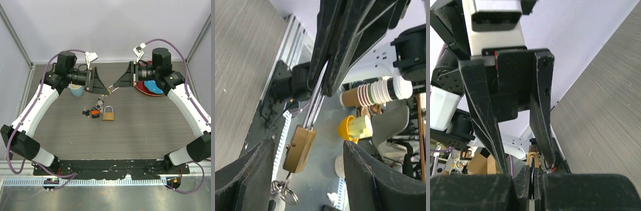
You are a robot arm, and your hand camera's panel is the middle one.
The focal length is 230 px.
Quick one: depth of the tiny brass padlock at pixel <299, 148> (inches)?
4.8
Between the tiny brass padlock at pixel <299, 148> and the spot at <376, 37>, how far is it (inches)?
4.0
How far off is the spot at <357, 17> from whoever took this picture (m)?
0.123
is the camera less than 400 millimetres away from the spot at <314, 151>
No
